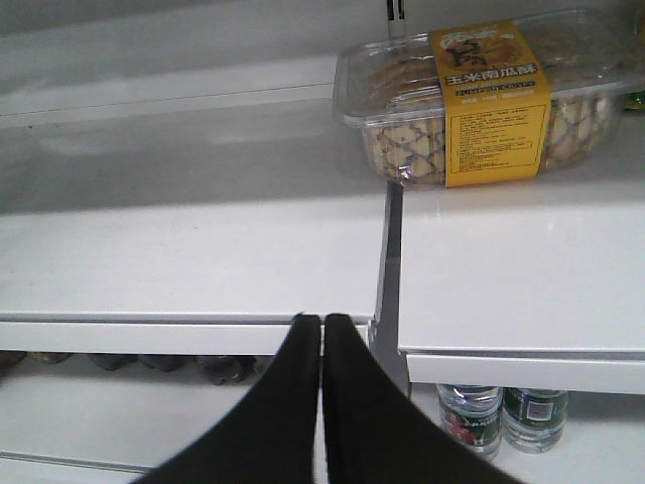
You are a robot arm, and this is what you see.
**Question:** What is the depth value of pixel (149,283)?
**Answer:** Looks like 407mm.

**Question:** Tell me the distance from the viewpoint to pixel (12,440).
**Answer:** 654mm or so.

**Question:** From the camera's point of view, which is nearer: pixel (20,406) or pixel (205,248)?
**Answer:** The closer one is pixel (205,248).

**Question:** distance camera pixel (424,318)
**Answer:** Estimated at 326mm.

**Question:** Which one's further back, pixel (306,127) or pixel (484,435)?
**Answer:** Pixel (306,127), by depth.

